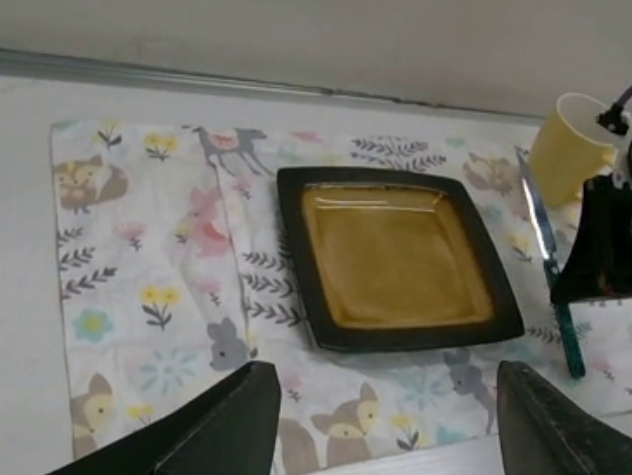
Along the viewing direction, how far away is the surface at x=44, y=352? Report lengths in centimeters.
About 48.5 cm.
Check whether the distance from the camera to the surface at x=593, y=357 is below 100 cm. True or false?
True.
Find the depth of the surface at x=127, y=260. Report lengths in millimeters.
About 550 mm.
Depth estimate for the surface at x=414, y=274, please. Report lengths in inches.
About 23.8 in.
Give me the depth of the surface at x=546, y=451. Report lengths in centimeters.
About 8.7 cm.
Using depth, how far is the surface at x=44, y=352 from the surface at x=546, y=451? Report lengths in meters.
About 0.455 m.
